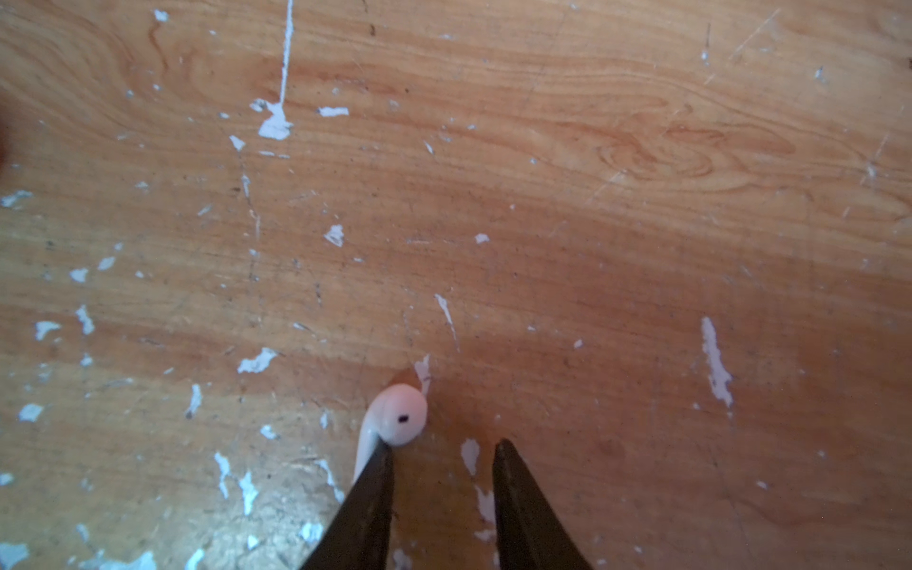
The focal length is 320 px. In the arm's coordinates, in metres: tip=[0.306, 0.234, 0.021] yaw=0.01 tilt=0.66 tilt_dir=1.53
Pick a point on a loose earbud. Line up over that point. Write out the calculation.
Loose earbud: pixel (399, 414)
Going straight down, the gripper lands at: (440, 450)
Offset right in the picture ≈ -0.013 m
Offset up in the picture ≈ 0.011 m
Picture right, in the arm's axes = (cos(yaw), sin(yaw)) = (cos(0.01), sin(0.01)) = (1.000, 0.010)
Picture up, in the arm's axes = (-sin(yaw), cos(yaw)) = (-0.010, 1.000)
Move = offset right × picture right + offset up × picture up = -0.013 × (1.000, 0.010) + 0.011 × (-0.010, 1.000) = (-0.013, 0.011) m
New position = tip + move = (0.306, 0.234) + (-0.013, 0.011) = (0.293, 0.245) m
Distance to move = √((-0.013)² + 0.011²) = 0.017 m
Lined up already (within 0.02 m)? 0.017 < 0.02, so yes
